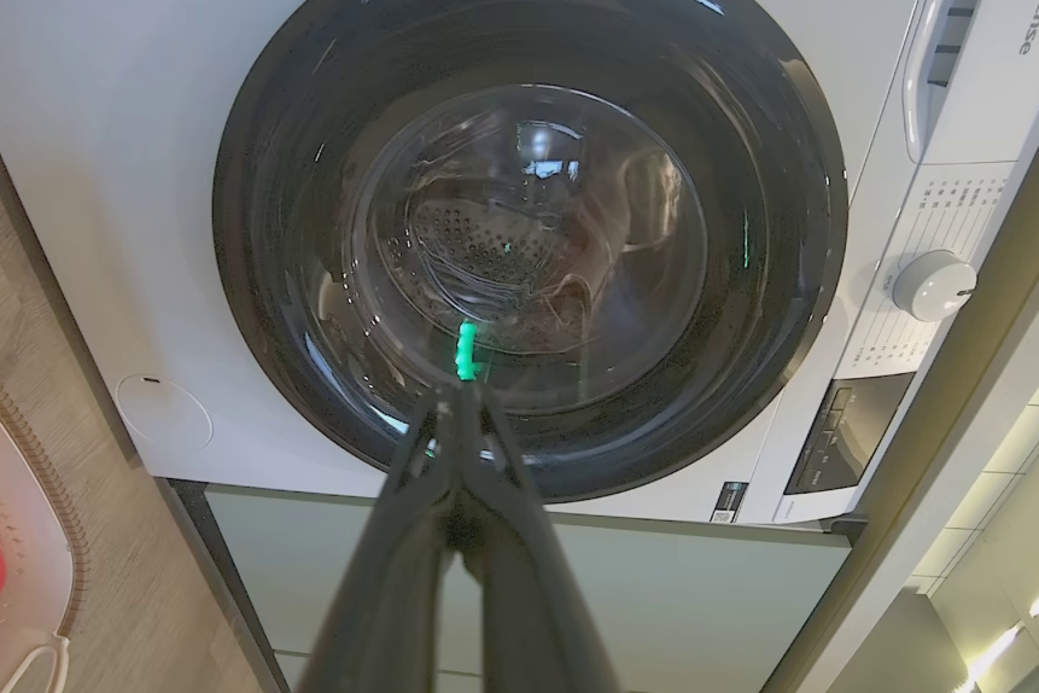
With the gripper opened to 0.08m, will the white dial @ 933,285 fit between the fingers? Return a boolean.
True
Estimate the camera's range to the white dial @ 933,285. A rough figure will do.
Depth: 43cm.
